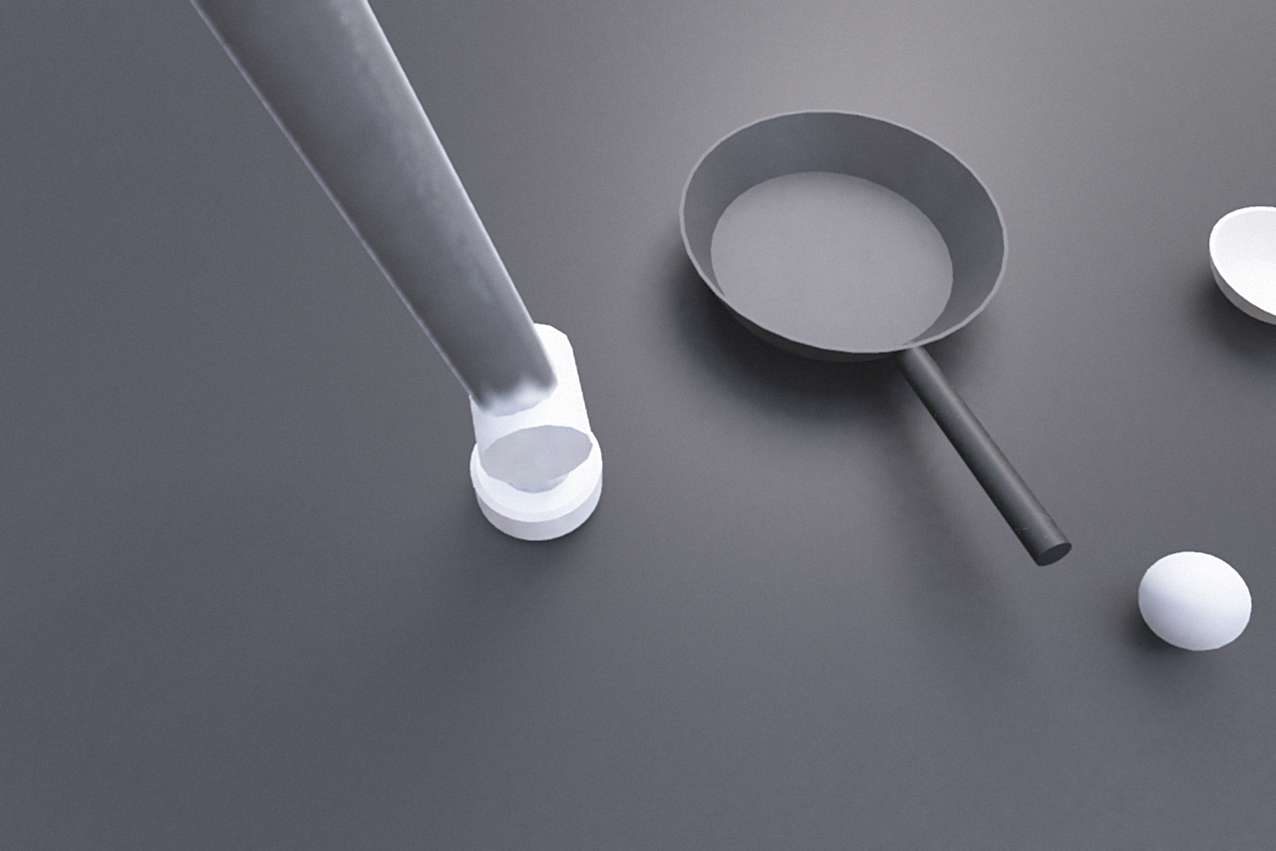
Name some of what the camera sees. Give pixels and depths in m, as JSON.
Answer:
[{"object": "pan", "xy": [860, 262], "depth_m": 0.706}]

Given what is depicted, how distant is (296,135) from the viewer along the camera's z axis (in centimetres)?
31.4

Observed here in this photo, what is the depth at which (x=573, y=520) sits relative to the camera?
0.573m

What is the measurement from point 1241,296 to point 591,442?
19.57 inches

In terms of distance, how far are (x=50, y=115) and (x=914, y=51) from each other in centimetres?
75.9

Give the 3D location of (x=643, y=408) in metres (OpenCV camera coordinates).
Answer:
(0.004, -0.012, 0.637)

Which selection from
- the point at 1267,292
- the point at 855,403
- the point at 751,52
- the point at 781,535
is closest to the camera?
the point at 781,535

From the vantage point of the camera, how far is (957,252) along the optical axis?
70.5 centimetres

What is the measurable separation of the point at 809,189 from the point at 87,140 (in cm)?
59.8

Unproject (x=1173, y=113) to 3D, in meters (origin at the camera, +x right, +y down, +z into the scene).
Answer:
(0.473, -0.276, 0.811)

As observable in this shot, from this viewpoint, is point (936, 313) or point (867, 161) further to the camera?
point (867, 161)

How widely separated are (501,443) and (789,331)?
0.271 m

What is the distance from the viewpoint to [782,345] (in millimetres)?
652

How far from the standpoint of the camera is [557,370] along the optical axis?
0.502 m

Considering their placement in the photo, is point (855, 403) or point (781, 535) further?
point (855, 403)

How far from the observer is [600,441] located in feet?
2.040

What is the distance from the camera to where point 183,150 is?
0.757 meters

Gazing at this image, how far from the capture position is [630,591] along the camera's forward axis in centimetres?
56.7
